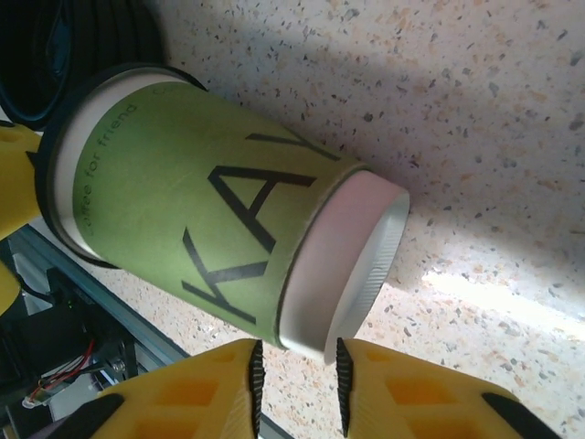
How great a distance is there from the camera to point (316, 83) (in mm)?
144

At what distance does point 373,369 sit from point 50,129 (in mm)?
124

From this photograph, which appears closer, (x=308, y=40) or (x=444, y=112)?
(x=444, y=112)

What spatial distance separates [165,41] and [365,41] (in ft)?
0.41

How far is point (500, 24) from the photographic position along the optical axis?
0.10 metres

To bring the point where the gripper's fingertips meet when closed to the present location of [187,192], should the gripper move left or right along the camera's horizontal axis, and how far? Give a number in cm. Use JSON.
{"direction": "left", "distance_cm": 3.1}

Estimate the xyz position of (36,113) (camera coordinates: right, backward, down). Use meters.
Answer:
(-0.136, -0.187, -0.058)

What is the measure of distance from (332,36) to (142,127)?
0.255 feet

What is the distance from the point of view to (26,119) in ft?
0.61

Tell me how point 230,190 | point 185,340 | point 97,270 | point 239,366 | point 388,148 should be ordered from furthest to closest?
1. point 97,270
2. point 185,340
3. point 388,148
4. point 230,190
5. point 239,366

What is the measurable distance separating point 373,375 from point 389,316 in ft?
0.28

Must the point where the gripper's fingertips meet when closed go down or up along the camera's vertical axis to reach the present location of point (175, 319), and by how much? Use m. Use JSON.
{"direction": "down", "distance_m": 0.040}

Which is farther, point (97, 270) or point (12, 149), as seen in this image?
point (97, 270)

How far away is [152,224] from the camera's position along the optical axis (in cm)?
10.6

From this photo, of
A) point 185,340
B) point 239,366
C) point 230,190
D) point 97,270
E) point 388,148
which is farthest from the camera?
point 97,270

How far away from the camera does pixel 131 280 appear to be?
12.27 inches

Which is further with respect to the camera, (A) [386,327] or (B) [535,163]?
(A) [386,327]

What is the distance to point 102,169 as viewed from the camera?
0.366 feet

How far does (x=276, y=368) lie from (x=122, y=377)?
25.2 cm

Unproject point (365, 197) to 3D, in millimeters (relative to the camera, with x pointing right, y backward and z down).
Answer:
(18, -93, -7)

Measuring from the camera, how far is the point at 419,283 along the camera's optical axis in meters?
0.14

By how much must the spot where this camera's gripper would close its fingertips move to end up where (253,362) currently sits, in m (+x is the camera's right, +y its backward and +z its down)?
(-0.010, 0.014, -0.004)

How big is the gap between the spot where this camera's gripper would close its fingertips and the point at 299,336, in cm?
0.5

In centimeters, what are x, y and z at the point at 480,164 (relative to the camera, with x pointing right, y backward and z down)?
(5.9, -11.3, -1.9)

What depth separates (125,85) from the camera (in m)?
0.12

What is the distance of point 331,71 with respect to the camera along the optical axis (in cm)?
13.9

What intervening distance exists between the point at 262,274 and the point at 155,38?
0.17m
